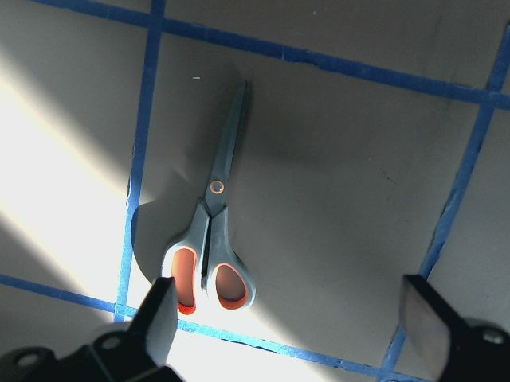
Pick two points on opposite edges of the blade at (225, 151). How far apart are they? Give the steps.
Physical size ≈ 9.8 cm
Opposite edges: (211, 214), (240, 87)
Apparent size = √((240 - 211)² + (214 - 87)²) = 130 px
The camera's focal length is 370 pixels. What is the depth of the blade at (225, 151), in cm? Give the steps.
Distance = focal length · physical size / apparent size = 370 · 9.8 / 130 = 27.9 cm
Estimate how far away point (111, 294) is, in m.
0.33
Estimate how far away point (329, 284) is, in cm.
30.4
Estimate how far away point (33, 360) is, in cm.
8.8
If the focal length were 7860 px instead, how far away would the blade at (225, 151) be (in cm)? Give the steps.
Distance = focal length · physical size / apparent size = 7860 · 9.8 / 130 = 592.5 cm
